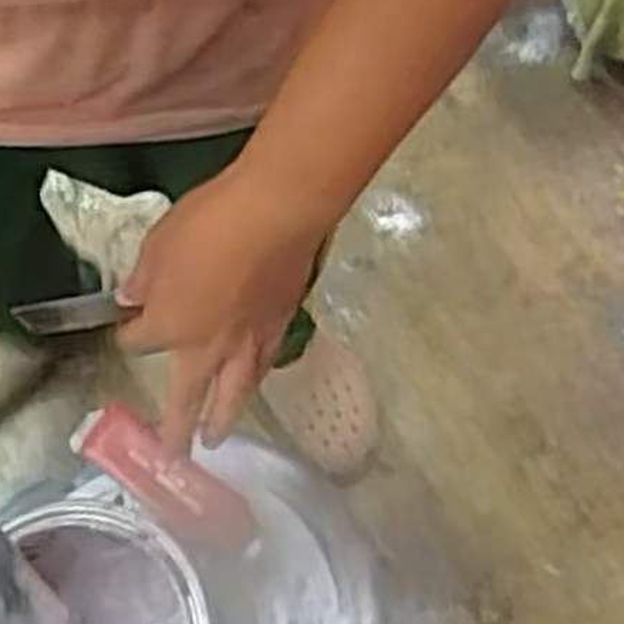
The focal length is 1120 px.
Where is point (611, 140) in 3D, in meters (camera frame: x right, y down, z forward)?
(0.407, -0.233, 1.504)

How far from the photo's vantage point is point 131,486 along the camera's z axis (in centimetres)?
87.0

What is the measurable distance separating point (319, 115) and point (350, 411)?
0.85 meters

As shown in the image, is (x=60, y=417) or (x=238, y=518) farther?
(x=60, y=417)

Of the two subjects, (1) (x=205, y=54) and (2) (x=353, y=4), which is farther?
(1) (x=205, y=54)

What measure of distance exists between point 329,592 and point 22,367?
2.126 feet

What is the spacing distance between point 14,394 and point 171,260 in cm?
87.0

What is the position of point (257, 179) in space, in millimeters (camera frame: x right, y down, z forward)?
(-25, -62, 521)

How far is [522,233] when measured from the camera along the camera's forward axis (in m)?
1.46

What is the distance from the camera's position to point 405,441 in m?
1.40

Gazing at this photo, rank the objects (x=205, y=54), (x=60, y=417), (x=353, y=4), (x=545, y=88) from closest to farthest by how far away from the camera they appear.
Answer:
(x=353, y=4)
(x=205, y=54)
(x=60, y=417)
(x=545, y=88)

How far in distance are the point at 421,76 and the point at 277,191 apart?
0.296 feet

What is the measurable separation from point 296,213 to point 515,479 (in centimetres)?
89.2

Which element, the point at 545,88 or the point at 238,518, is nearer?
the point at 238,518

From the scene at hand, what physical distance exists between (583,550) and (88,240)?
709 mm

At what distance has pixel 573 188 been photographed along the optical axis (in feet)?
4.88

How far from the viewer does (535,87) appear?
4.978 feet

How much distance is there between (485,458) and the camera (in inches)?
53.81

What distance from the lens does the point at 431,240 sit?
1.45 m

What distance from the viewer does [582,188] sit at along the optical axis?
1489 mm

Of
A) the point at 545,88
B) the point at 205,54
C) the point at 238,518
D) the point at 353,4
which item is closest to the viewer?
the point at 353,4

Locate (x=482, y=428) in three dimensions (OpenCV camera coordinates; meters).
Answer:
(0.209, 0.142, 1.377)

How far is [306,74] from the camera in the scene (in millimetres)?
488
